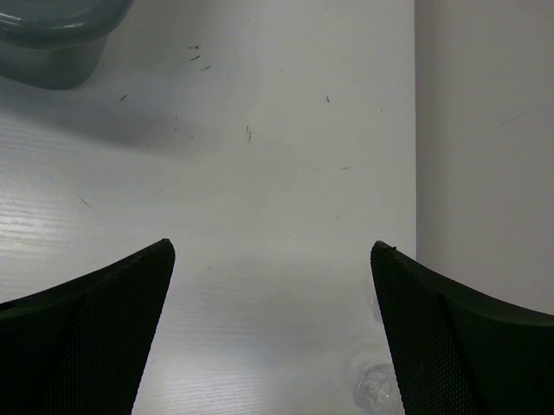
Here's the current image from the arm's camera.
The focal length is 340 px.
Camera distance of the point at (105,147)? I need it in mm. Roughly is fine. approx. 284 mm
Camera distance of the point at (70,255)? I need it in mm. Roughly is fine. approx. 263 mm
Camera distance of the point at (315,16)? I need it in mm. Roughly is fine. approx. 400 mm
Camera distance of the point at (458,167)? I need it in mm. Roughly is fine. approx. 418 mm
